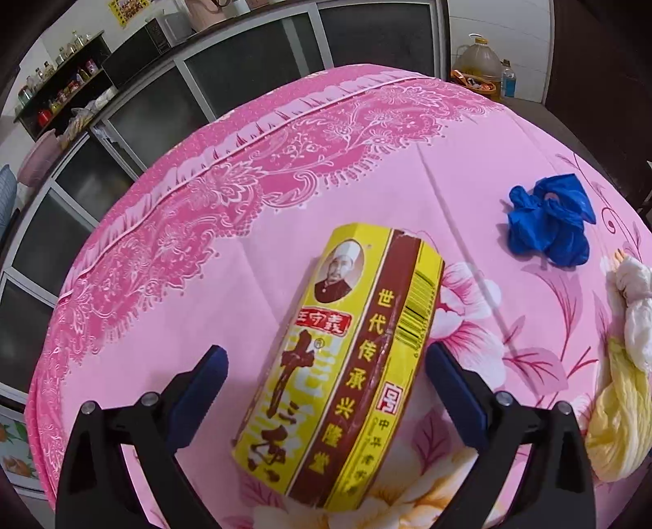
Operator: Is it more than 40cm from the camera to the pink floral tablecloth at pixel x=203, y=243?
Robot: nope
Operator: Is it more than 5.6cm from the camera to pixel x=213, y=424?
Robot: yep
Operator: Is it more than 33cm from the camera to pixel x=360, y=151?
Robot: nope
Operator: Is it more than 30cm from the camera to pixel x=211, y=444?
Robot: nope
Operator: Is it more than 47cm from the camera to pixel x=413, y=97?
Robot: nope
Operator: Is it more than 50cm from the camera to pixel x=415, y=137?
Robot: nope
